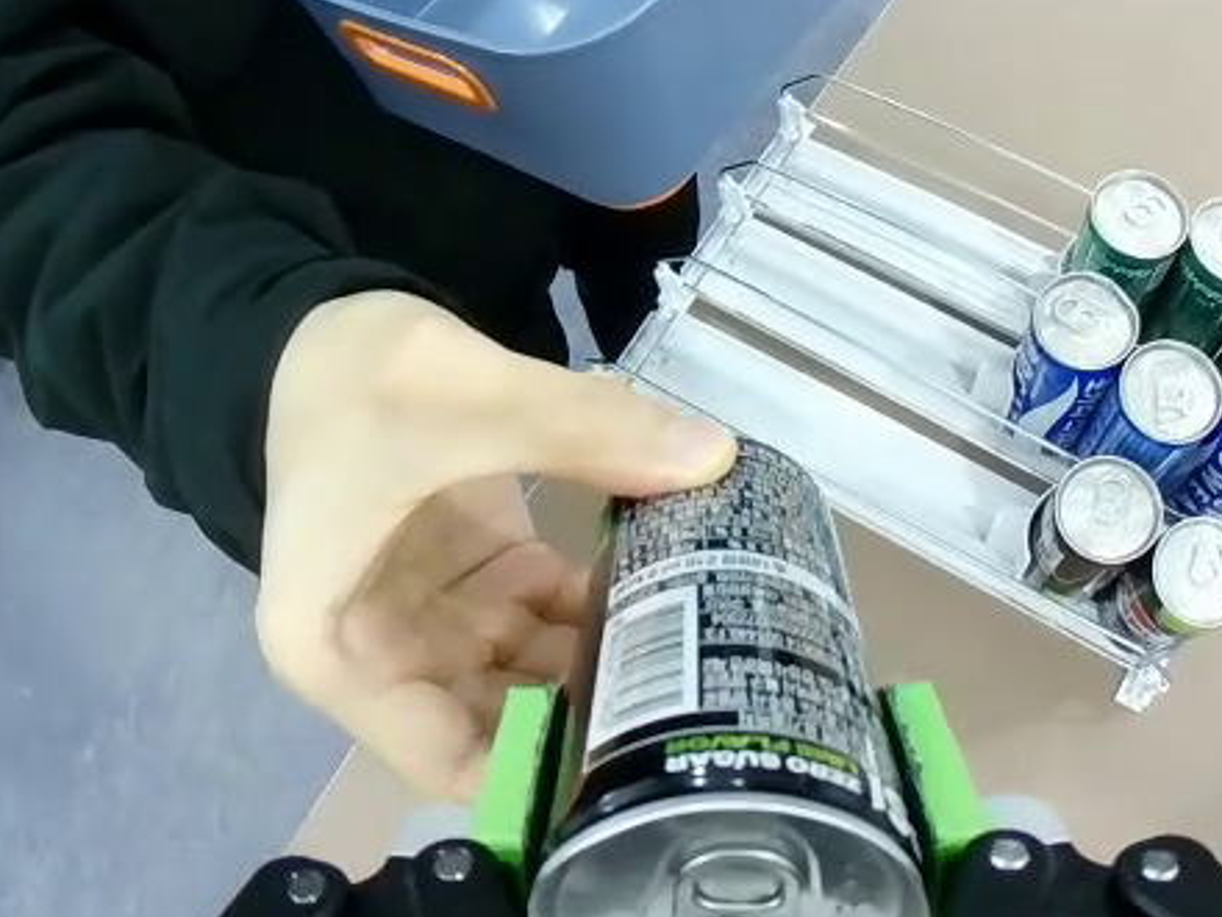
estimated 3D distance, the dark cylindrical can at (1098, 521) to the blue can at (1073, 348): 8.2 centimeters
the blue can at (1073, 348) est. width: 4.7 centimeters
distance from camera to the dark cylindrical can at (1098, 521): 43.8 centimeters
